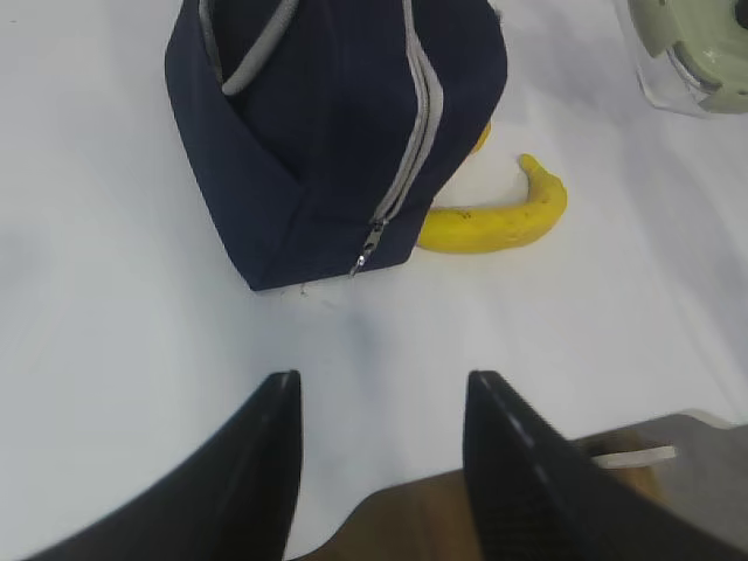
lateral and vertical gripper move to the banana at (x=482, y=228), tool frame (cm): 8.4 to the right, 6.8 down
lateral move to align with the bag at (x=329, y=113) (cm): 2.6 to the left
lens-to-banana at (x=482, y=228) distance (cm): 47.1
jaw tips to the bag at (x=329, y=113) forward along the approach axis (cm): 18.9
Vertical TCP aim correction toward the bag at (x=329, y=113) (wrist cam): up
